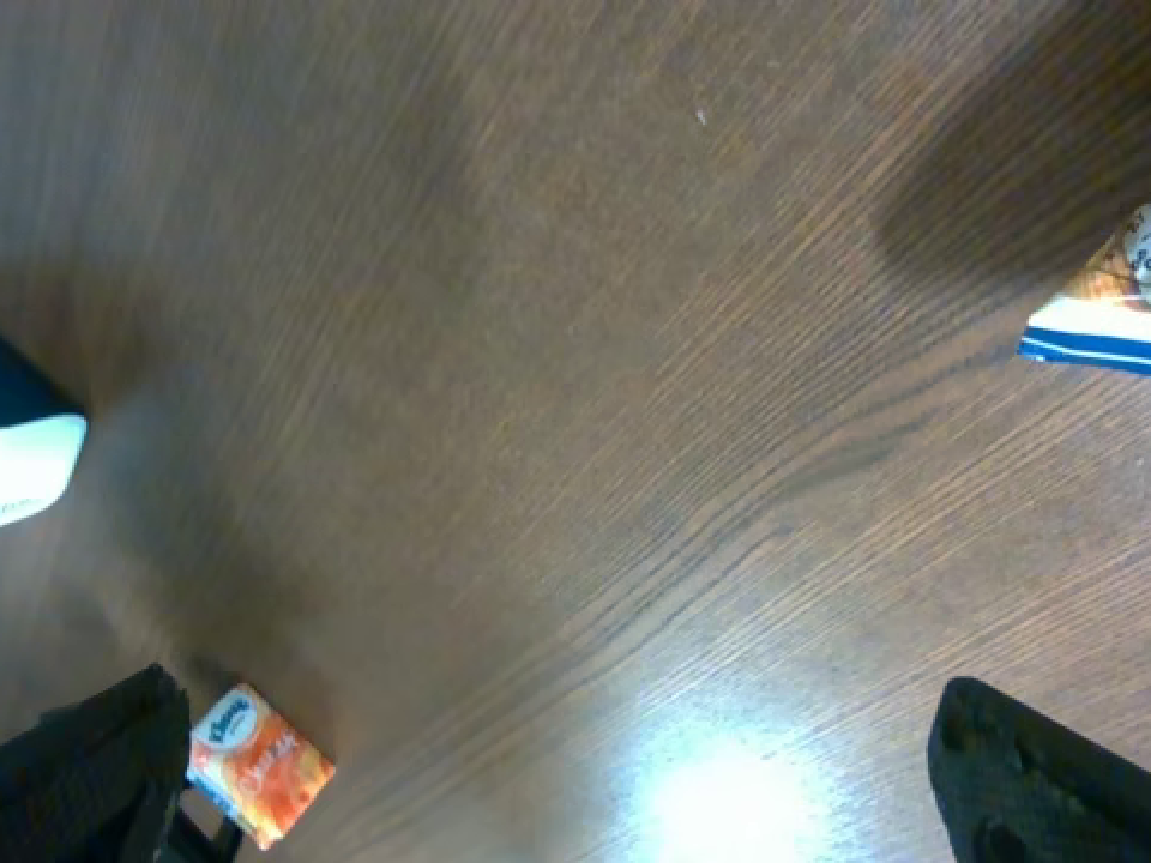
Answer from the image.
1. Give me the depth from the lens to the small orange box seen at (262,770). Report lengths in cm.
It's roughly 43.1 centimetres from the lens.
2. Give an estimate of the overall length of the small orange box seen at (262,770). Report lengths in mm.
Somewhere around 75 millimetres.
